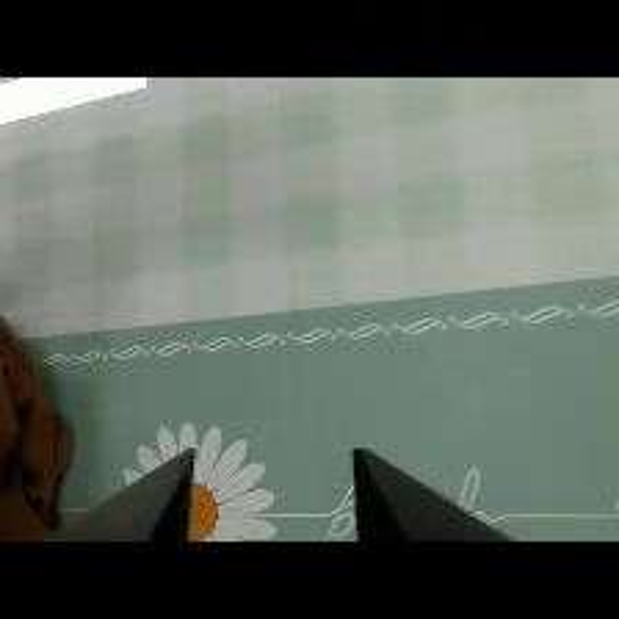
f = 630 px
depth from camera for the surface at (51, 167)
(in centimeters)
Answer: About 52 cm
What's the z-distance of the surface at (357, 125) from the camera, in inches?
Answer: About 17 in
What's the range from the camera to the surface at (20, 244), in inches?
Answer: About 20 in
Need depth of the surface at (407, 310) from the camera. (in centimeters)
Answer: About 40 cm
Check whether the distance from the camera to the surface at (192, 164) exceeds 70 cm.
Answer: No
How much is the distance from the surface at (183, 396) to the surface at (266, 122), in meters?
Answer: About 0.20 m
